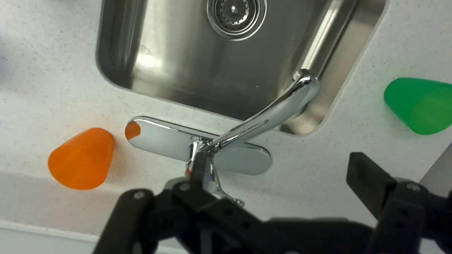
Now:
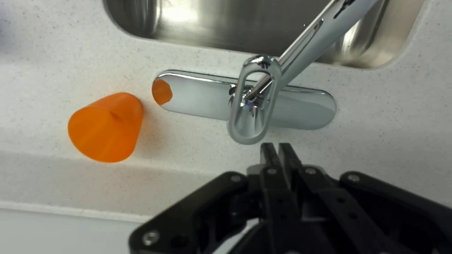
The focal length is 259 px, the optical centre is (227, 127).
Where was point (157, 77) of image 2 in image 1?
[132, 120]
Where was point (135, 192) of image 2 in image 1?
[96, 215]
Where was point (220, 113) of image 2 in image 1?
[180, 155]
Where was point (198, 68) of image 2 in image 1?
[167, 118]
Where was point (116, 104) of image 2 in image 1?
[94, 142]
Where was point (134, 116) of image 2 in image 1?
[107, 151]
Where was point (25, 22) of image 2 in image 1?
[21, 62]
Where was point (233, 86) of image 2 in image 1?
[193, 135]
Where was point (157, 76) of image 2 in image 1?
[131, 119]
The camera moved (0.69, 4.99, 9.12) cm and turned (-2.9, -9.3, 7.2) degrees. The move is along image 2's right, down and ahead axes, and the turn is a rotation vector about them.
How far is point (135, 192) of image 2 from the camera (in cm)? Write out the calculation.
In image 1: (96, 215)
Lens distortion: small
With the camera's turn undone = (96, 215) rotated by (2.9, 9.3, -7.2) degrees = (157, 208)
Shift in x = 157 - 135 = 22 px
Pixels from centre = 157 - 227 = -70 px
Depth = (focal length * move right - pixels from centre * move ahead) / shift = (259 * 0.69 - (-70) * 9.12) / 22 = (178.71 - (-638.4)) / 22 = 817.11 / 22 = 37.1 cm
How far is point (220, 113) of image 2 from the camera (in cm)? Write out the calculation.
In image 1: (180, 155)
Lens distortion: small
With the camera's turn undone = (180, 155) rotated by (2.9, 9.3, -7.2) degrees = (226, 144)
Shift in y = 144 - 113 = 31 px
Pixels from centre = 144 - 127 = 17 px
Depth = (focal length * move down - pixels from centre * move ahead) / shift = (259 * 4.99 - 17 * 9.12) / 31 = (1292.41 - 155.04) / 31 = 1137.37 / 31 = 36.7 cm
